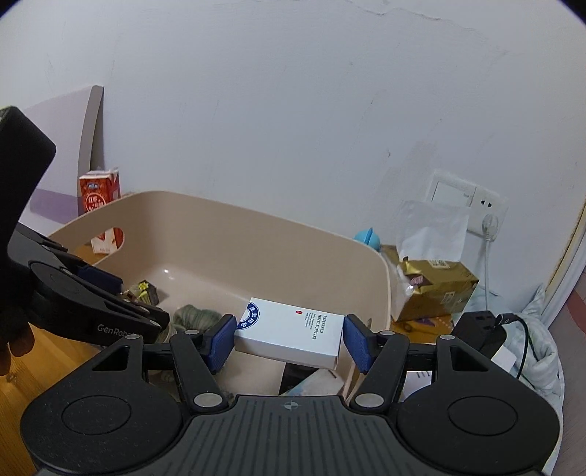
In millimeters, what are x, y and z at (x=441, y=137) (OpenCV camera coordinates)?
(259, -210, 390)

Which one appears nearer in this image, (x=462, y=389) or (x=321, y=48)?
(x=462, y=389)

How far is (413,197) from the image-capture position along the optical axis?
456 millimetres

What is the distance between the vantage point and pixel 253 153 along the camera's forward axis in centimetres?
49.2

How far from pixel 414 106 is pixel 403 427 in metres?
0.480

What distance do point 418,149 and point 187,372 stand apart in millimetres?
479

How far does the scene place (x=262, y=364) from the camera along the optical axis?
259 mm

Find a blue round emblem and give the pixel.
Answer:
(252, 314)

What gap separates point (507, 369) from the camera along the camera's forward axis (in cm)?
31.1

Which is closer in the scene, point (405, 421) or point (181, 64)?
point (405, 421)

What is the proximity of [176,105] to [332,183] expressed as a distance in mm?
368

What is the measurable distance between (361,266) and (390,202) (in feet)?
0.885

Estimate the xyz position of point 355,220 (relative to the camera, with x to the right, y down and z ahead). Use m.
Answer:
(0.120, -0.071, 0.504)

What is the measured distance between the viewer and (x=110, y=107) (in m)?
0.501

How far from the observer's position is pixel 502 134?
1.141 ft

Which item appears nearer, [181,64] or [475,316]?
[475,316]

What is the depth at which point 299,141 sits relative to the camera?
461 mm

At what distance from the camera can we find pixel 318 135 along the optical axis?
448mm
